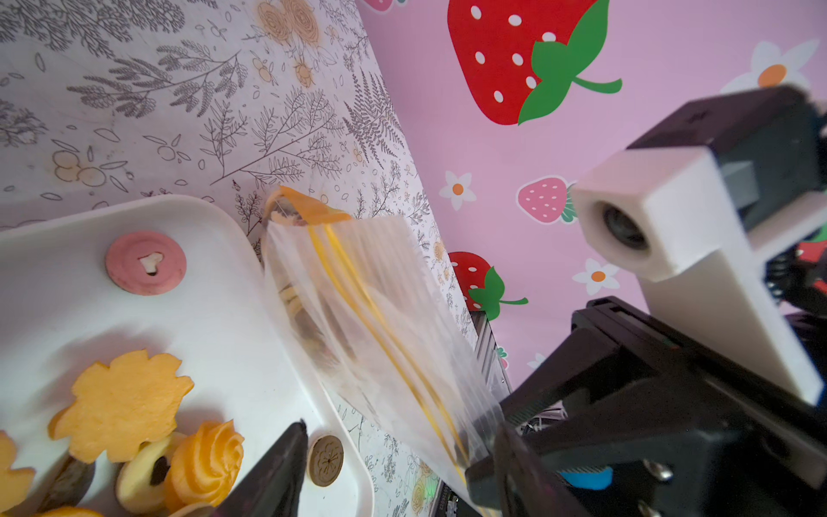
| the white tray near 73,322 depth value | 123 mm |
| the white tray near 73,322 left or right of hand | left |
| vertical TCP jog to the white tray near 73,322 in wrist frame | up 13 mm |
